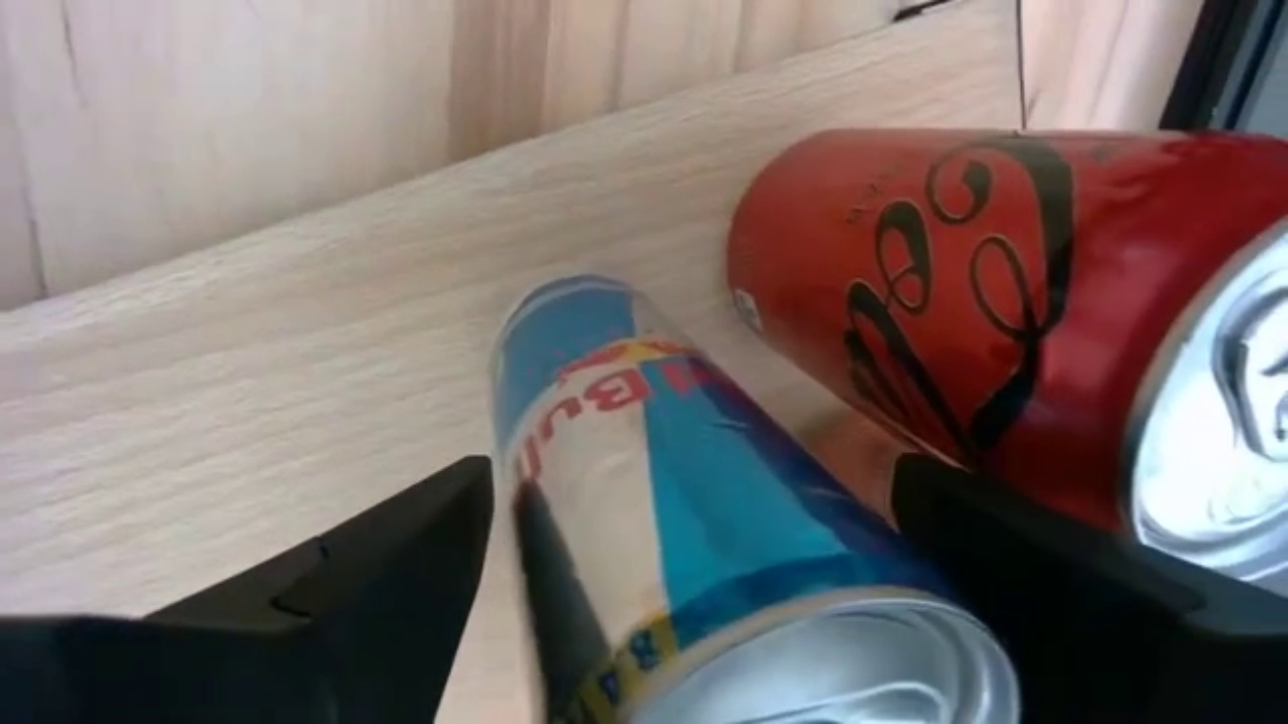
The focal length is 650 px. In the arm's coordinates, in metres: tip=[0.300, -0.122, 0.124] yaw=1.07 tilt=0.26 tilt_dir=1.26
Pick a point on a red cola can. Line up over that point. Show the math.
Red cola can: at (1017, 282)
Spot straight below the gripper: (702, 477)
Offset right in the image ≈ 0.039 m
Offset up in the image ≈ 0.034 m
Image right, in the arm's axes = (cos(yaw), sin(yaw)) = (cos(1.07), sin(1.07)) = (0.480, 0.877)
Image up, in the arm's axes = (-sin(yaw), cos(yaw)) = (-0.877, 0.480)
Move = offset right × image right + offset up × image up = 0.039 × (0.480, 0.877) + 0.034 × (-0.877, 0.480) = (-0.011, 0.051) m
Target = tip + move = (0.300, -0.122) + (-0.011, 0.051) = (0.289, -0.071) m
Length of the move = √((-0.011)² + 0.051²) = 0.052 m
Lined up to begin with (within 0.02 m)? 0.052 ≥ 0.02, so no
